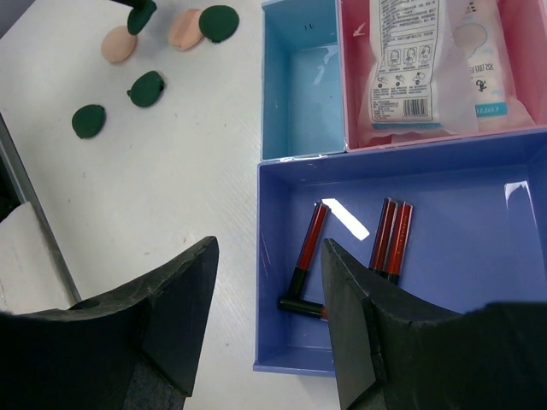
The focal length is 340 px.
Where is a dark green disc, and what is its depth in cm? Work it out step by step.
Position in the image: (147, 89)
Edges: (133, 103), (160, 76)
Size in the image = √((160 - 133)² + (103 - 76)²) = 38 px
True size ≈ 5.2 cm
Depth = focal length · true size / size in the image = 340 · 5.2 / 38 = 46.5 cm
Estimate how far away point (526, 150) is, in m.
0.25
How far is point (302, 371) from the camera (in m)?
0.24
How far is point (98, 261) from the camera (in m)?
0.42
